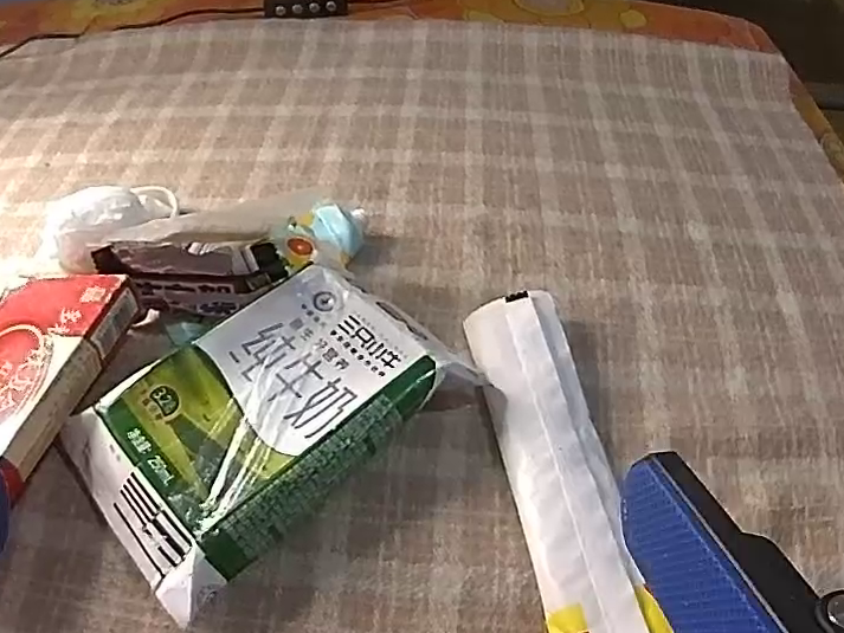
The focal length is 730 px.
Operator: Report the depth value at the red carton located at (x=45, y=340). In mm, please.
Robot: Roughly 279 mm.
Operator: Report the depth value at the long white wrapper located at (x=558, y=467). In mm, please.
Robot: Roughly 236 mm.
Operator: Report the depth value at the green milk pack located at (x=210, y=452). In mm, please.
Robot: Roughly 241 mm.
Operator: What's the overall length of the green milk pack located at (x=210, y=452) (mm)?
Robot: Roughly 128 mm at its longest.
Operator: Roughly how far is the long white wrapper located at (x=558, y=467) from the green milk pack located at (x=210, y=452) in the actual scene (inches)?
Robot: Looks like 4.8 in.
